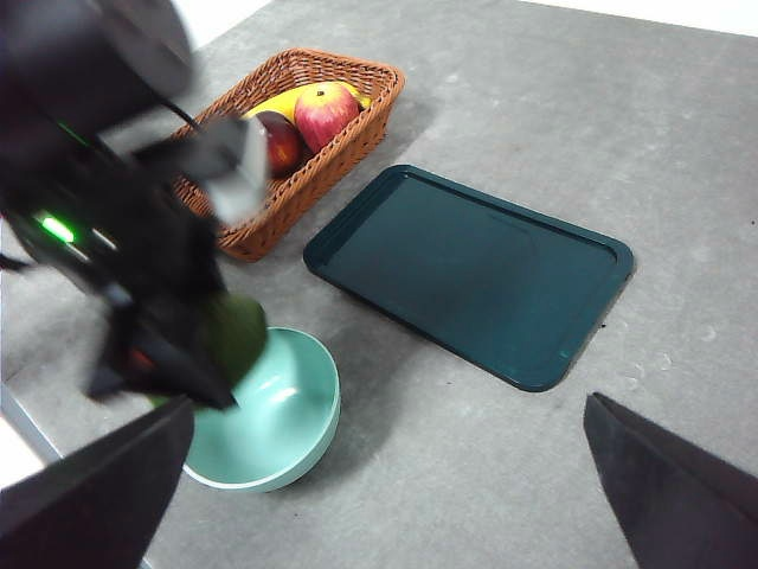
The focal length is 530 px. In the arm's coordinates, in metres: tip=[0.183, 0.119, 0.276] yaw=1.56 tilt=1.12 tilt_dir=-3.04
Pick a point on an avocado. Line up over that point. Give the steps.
Avocado: at (231, 334)
Where the gripper would land: below the picture
Offset right in the picture: about -0.117 m
Offset up in the picture: about 0.122 m
Picture right, in the arm's axes = (cos(yaw), sin(yaw)) = (cos(1.56), sin(1.56)) = (0.011, 1.000)
Picture up, in the arm's axes = (-sin(yaw), cos(yaw)) = (-1.000, 0.011)
Move = offset right * picture right + offset up * picture up = -0.117 * (0.011, 1.000) + 0.122 * (-1.000, 0.011) = (-0.123, -0.116) m
Target = tip + move = (0.183, 0.119) + (-0.123, -0.116) = (0.060, 0.003) m
Distance to move = sqrt((-0.123)^2 + (-0.116)^2) = 0.169 m
Lined up to begin with (within 0.02 m)? 0.169 >= 0.02, so no
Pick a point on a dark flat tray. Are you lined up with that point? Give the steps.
Dark flat tray: at (467, 270)
Where the gripper would land: below the picture
Offset right in the picture: about 0.018 m
Offset up in the picture: about 0.264 m
Picture right, in the arm's axes = (cos(yaw), sin(yaw)) = (cos(1.56), sin(1.56)) = (0.011, 1.000)
Picture up, in the arm's axes = (-sin(yaw), cos(yaw)) = (-1.000, 0.011)
Move = offset right * picture right + offset up * picture up = 0.018 * (0.011, 1.000) + 0.264 * (-1.000, 0.011) = (-0.264, 0.021) m
Target = tip + move = (0.183, 0.119) + (-0.264, 0.021) = (-0.081, 0.140) m
Distance to move = sqrt((-0.264)^2 + 0.021^2) = 0.265 m
Lined up (within 0.02 m)? 0.265 >= 0.02, so no
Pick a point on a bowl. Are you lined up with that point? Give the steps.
Bowl: at (270, 415)
Where the gripper would land: below the picture
Offset right in the picture: about -0.146 m
Offset up in the picture: about 0.141 m
Picture right, in the arm's axes = (cos(yaw), sin(yaw)) = (cos(1.56), sin(1.56)) = (0.011, 1.000)
Picture up, in the arm's axes = (-sin(yaw), cos(yaw)) = (-1.000, 0.011)
Move = offset right * picture right + offset up * picture up = -0.146 * (0.011, 1.000) + 0.141 * (-1.000, 0.011) = (-0.143, -0.144) m
Target = tip + move = (0.183, 0.119) + (-0.143, -0.144) = (0.040, -0.025) m
Distance to move = sqrt((-0.143)^2 + (-0.144)^2) = 0.203 m
Lined up (within 0.02 m)? 0.203 >= 0.02, so no
